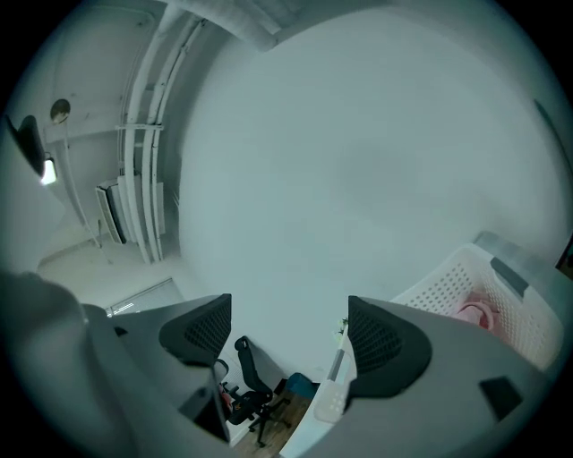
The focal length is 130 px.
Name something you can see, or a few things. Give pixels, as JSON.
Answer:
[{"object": "clothes", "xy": [473, 311]}, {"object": "basket", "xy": [466, 277]}]

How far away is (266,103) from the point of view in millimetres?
444

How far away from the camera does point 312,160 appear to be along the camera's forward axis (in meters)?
0.433

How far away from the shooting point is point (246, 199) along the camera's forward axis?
63.8 cm

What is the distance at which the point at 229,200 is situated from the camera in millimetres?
709

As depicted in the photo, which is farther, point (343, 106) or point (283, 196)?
point (283, 196)

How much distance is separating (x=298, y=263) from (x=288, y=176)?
36.4 centimetres

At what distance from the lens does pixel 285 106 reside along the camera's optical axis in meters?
0.415

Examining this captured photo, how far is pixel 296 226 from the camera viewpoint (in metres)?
0.537

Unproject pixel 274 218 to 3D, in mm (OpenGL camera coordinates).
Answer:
(-58, 40, -583)

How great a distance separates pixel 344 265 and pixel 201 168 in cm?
100.8

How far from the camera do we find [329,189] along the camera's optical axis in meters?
0.433

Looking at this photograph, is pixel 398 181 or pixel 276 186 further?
pixel 276 186

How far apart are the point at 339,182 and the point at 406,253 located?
1.048ft

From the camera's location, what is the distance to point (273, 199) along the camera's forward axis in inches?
22.03

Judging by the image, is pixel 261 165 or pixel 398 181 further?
pixel 261 165

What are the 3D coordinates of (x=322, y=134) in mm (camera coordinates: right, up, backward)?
(116, 310, -390)

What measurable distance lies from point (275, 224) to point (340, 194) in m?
0.298
